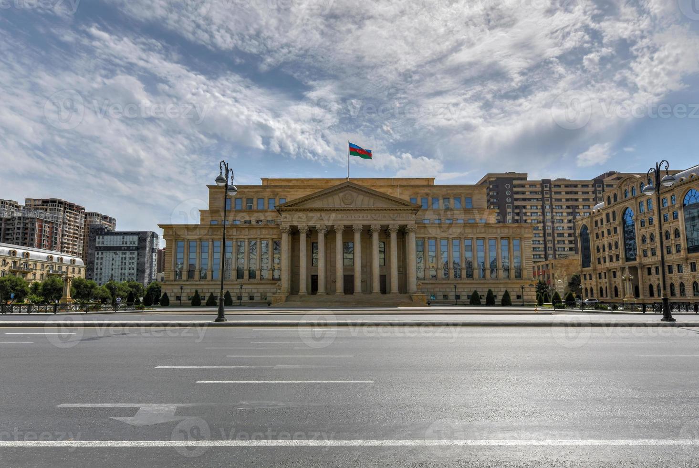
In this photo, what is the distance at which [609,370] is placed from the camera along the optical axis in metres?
10.1

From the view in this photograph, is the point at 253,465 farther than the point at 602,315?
No

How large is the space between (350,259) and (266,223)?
16.6 metres

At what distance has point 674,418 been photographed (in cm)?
654

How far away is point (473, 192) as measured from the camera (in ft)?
254

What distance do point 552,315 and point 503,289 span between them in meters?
35.6

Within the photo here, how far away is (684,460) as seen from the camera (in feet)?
16.8

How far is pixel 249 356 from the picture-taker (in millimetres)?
12133

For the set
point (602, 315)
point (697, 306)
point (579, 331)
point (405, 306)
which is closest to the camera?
point (579, 331)

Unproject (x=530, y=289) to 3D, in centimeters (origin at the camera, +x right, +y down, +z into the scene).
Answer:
(2834, 869, 6919)

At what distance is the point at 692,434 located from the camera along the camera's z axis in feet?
19.3

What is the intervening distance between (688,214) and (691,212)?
0.72 m

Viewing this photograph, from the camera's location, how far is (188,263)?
71938 millimetres

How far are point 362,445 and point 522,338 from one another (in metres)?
12.8

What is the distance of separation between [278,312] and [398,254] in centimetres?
3301

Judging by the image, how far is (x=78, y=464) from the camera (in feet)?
16.4

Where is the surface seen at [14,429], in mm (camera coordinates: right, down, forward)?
(-4606, 2677, 6078)

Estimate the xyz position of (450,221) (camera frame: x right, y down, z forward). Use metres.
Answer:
(17.20, -2.15, 75.25)

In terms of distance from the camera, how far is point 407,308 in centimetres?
4969

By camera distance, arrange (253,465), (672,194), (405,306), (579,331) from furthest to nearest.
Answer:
1. (672,194)
2. (405,306)
3. (579,331)
4. (253,465)

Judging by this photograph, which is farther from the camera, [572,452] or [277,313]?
[277,313]

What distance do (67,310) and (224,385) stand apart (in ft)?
136
